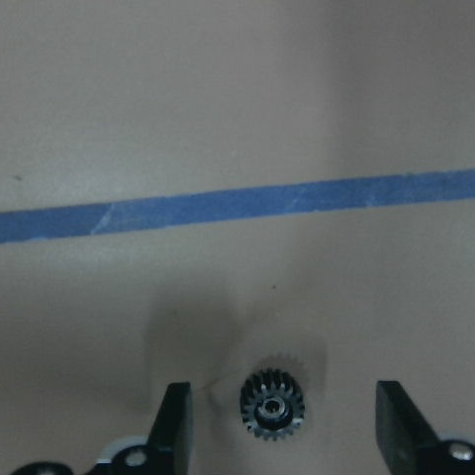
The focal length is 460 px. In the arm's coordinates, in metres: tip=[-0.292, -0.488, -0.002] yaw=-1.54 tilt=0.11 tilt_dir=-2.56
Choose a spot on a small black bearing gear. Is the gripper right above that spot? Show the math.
Small black bearing gear: pixel (274, 404)
Where the gripper would land: (281, 399)
Error right in the image ≈ -0.002 m
Error up in the image ≈ -0.002 m
Image right, in the arm's axes = (cos(yaw), sin(yaw)) = (cos(-1.54), sin(-1.54)) = (0.031, -1.000)
Image up, in the arm's axes = (-sin(yaw), cos(yaw)) = (1.000, 0.031)
Move = error right × image right + error up × image up = -0.002 × (0.031, -1.000) + (-0.002) × (1.000, 0.031) = (-0.002, 0.002) m
Goal = tip + move = (-0.292, -0.488) + (-0.002, 0.002) = (-0.294, -0.486) m
Length of the move = √((-0.002)² + 0.002²) = 0.003 m
Lined up (within 0.02 m)? 0.003 < 0.02, so yes
